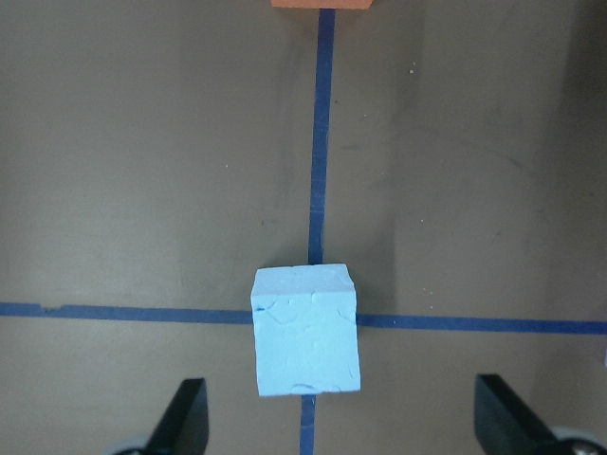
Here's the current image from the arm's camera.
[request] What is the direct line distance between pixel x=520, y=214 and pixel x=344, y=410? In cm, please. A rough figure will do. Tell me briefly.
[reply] 19 centimetres or so.
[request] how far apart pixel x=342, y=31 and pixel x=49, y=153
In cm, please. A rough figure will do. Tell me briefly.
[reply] About 20 centimetres.
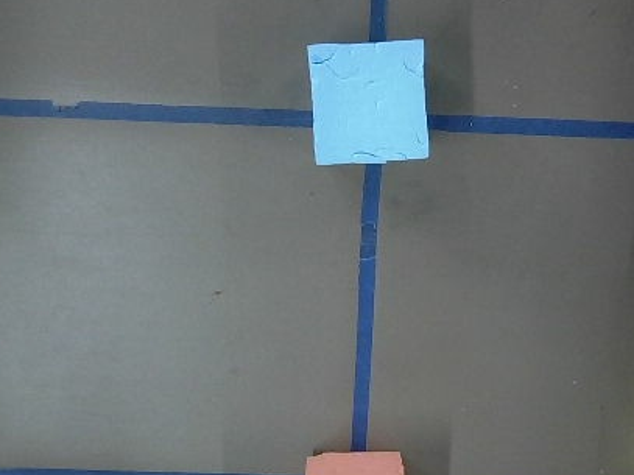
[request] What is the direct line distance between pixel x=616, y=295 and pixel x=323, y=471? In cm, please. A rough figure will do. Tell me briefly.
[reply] 21 centimetres or so.
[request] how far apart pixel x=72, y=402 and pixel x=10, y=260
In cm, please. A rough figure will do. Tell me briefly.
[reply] About 10 centimetres.
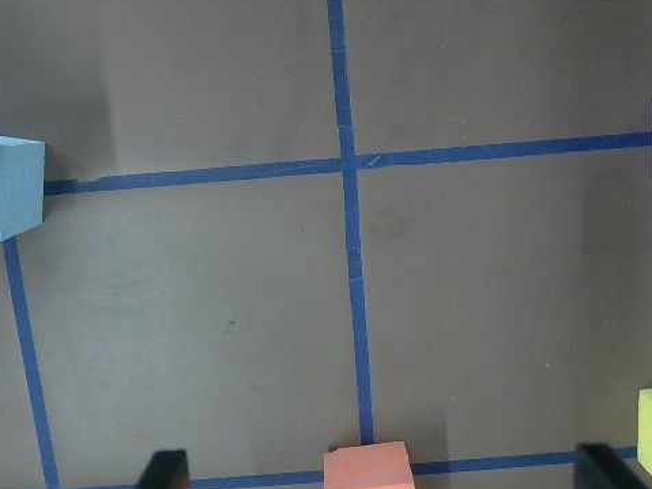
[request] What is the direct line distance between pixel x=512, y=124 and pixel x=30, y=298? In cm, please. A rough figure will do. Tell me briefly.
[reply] 37 centimetres or so.
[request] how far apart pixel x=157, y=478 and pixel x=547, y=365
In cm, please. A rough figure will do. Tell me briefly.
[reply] About 40 centimetres.
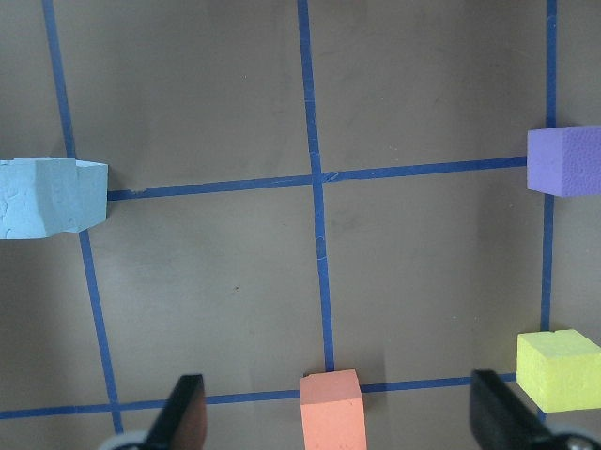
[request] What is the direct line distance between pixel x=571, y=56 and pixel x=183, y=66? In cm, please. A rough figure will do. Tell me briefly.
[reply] 38 centimetres or so.
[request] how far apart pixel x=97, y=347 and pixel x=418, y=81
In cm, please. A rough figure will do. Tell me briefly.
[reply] About 44 centimetres.
